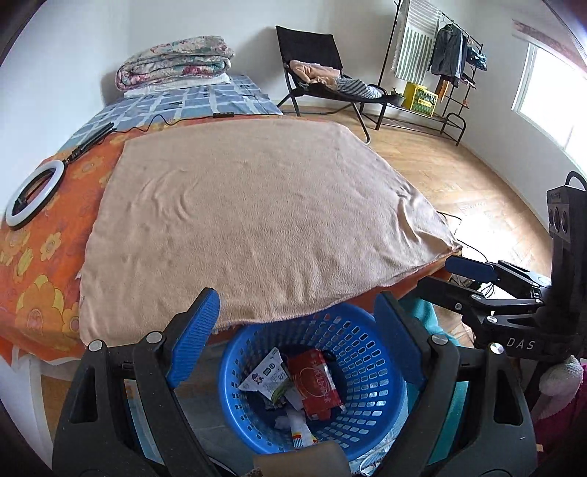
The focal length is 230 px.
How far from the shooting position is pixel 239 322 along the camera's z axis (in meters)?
0.22

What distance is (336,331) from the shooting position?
360 millimetres

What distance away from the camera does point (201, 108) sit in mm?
740

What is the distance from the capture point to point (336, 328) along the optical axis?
13.94 inches

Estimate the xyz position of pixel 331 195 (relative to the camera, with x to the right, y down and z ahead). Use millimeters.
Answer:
(66, -65, 395)

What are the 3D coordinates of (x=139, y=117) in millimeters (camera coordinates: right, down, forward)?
(-622, -459, 662)

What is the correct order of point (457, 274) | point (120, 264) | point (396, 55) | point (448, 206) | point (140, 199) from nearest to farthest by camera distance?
1. point (457, 274)
2. point (120, 264)
3. point (140, 199)
4. point (448, 206)
5. point (396, 55)

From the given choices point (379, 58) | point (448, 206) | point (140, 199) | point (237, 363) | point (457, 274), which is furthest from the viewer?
point (379, 58)

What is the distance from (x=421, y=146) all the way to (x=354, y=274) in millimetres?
1972

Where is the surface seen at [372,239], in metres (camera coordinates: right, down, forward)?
(0.122, 0.012, 0.340)

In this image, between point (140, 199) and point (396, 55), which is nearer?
point (140, 199)

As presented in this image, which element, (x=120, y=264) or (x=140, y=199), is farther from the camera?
(x=140, y=199)

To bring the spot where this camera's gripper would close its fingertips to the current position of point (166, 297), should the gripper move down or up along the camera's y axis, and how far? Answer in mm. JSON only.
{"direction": "down", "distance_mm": 40}

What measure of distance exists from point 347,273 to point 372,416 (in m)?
0.23

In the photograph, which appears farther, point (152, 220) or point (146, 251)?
point (152, 220)

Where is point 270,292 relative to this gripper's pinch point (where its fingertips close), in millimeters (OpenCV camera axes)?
(-26, 35, 120)

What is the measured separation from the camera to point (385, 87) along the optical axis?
165.9 centimetres

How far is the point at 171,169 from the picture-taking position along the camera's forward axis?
378 millimetres

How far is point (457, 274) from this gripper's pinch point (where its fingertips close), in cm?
17.0

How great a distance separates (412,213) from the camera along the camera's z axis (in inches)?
16.03

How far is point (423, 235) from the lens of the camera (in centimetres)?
37.1

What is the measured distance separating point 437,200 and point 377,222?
3.247ft

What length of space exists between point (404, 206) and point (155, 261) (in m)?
0.44

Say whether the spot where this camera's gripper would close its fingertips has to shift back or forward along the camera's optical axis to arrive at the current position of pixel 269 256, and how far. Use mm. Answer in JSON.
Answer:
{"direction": "forward", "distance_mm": 156}

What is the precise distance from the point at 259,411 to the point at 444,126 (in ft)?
10.92

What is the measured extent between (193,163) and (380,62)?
2.16 m

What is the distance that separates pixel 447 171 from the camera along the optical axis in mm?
1452
